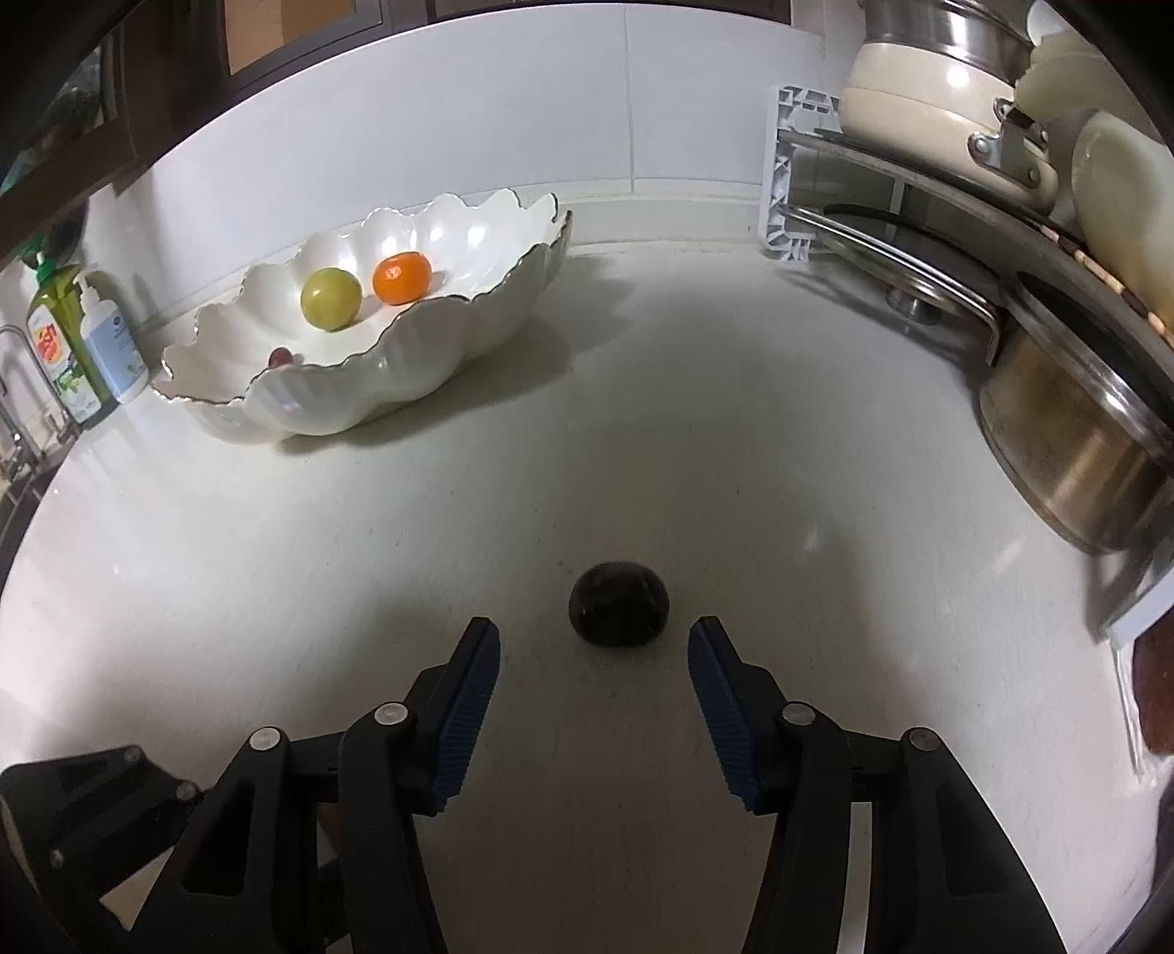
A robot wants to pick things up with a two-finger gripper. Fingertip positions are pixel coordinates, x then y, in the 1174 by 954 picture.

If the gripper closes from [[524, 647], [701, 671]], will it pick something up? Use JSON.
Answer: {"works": false, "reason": "slips"}

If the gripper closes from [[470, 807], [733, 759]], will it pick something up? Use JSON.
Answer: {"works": false, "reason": "misses"}

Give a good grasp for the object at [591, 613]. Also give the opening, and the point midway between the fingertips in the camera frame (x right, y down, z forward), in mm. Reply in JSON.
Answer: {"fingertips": [[604, 685], [631, 558]], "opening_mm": 45, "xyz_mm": [8, 35, 139]}

